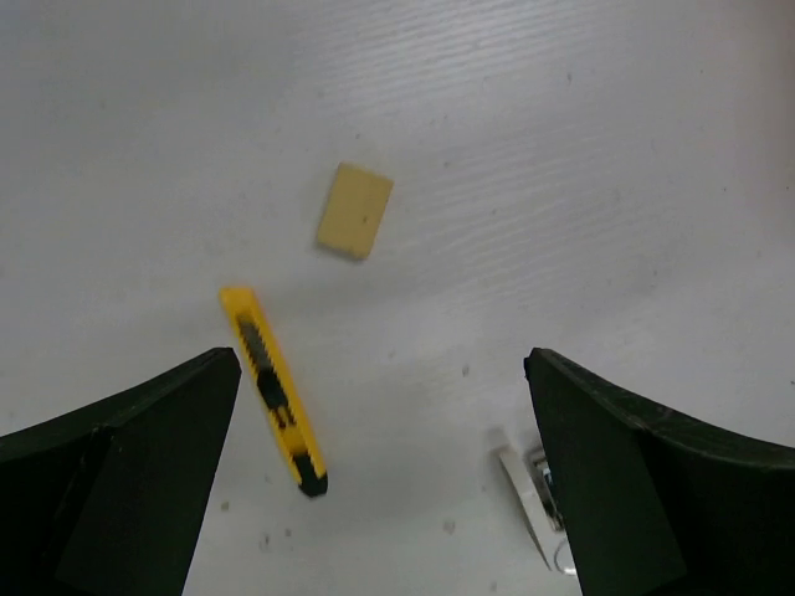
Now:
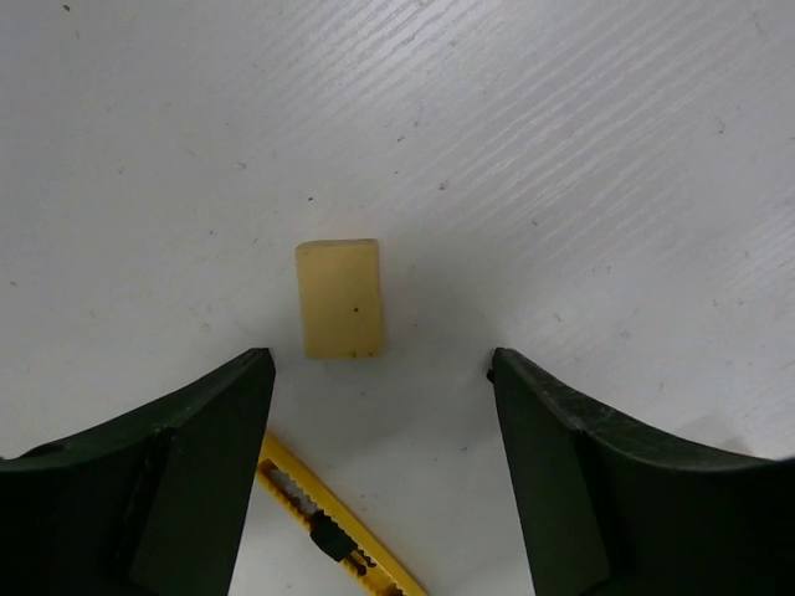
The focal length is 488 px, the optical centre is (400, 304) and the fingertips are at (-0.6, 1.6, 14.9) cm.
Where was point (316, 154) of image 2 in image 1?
[374, 108]
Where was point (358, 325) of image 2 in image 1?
[360, 231]
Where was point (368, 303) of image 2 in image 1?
[374, 218]
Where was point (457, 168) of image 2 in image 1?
[461, 156]
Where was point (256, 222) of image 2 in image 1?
[314, 136]
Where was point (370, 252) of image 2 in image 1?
[387, 186]
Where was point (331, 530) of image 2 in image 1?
[272, 385]
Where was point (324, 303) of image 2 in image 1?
[343, 206]
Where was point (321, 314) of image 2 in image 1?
[337, 213]
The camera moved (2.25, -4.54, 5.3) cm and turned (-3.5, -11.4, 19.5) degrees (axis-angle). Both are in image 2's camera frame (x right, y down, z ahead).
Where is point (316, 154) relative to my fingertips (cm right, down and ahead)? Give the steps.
Same point in image 1: (374, 108)
Lens distortion: small
Corrected for the turn = (374, 108) rotated by (3.5, 11.4, -19.5) degrees = (399, 78)
Disparity in x = 399 − 316 = 83 px
Pixels from centre = 399 − 400 = -1 px
Depth = (focal length × move right − pixels from centre × move ahead) ÷ disparity = (488 × 2.25 − (-1) × 5.3) ÷ 83 = (1098 − (-5.3)) ÷ 83 = 1103.3 ÷ 83 = 13.3 cm
Right of the camera = (x − centre x) × depth ÷ focal length = (316 − 400) × 13.3 ÷ 488 = -2.3 cm
Down from the camera = (y − centre y) × depth ÷ focal length = (154 − 304) × 13.3 ÷ 488 = -4.1 cm
Offset = (right, down, depth) − fingertips = (-2.3, -4.1, 13.3) − (-0.6, 1.6, 14.9) = (-1.7, -5.7, -1.6) cm
Is that point where the fingertips would close? no
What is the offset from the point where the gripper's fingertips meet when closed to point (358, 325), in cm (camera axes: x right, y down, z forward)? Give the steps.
Same point in image 1: (360, 231)
Lens distortion: small
Corrected for the turn = (360, 231) rotated by (3.5, 11.4, -19.5) degrees = (428, 202)
Disparity in y = 202 − 325 = -123 px
Pixels from centre = 202 − 304 = -102 px
Depth = (focal length × move down − pixels from centre × move ahead) ÷ disparity = (488 × (-4.54) − (-102) × 5.3) ÷ (-123) = (-2215.52 − (-540.6)) ÷ (-123) = -1674.92 ÷ (-123) = 13.6 cm
Right of the camera = (x − centre x) × depth ÷ focal length = (358 − 400) × 13.6 ÷ 488 = -1.2 cm
Down from the camera = (y − centre y) × depth ÷ focal length = (325 − 304) × 13.6 ÷ 488 = 0.6 cm
Offset = (right, down, depth) − fingertips = (-1.2, 0.6, 13.6) − (-0.6, 1.6, 14.9) = (-0.6, -1.0, -1.3) cm
Is that point where the fingertips would close? maybe
